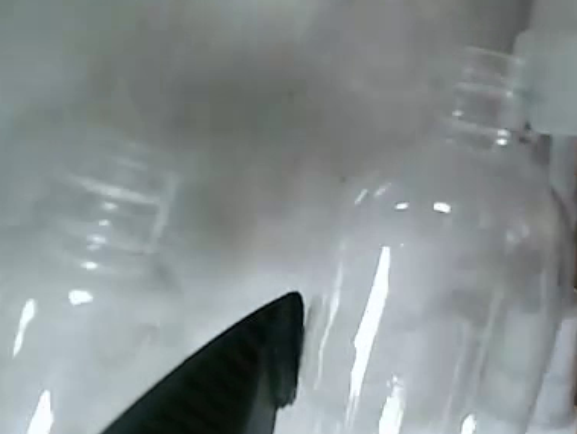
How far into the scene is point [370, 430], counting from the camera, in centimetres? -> 15.8 centimetres.
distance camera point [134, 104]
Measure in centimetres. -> 13.8 centimetres.
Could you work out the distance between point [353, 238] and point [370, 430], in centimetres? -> 4.6 centimetres.
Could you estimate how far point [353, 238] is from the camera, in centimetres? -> 15.1 centimetres.
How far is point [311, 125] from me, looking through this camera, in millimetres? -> 144 millimetres.
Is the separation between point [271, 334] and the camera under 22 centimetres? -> Yes.
